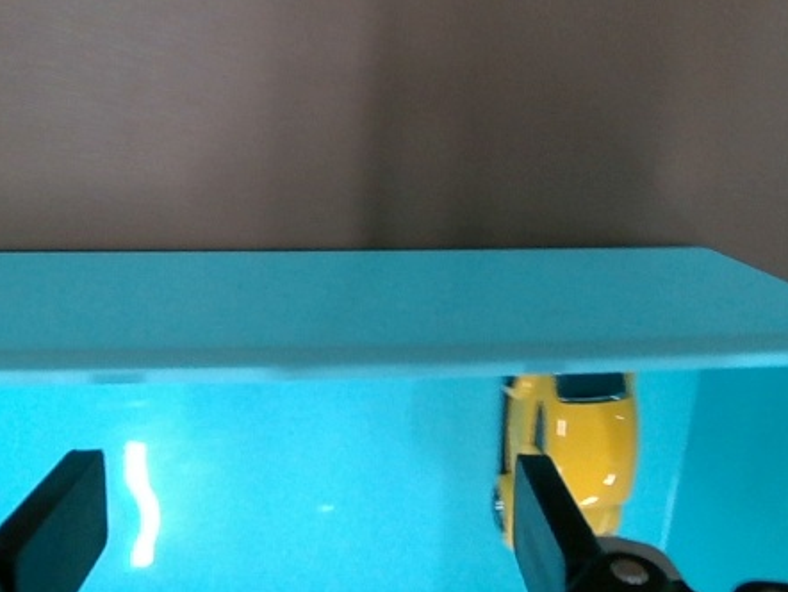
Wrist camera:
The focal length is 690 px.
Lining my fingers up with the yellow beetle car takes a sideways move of 9 cm right.
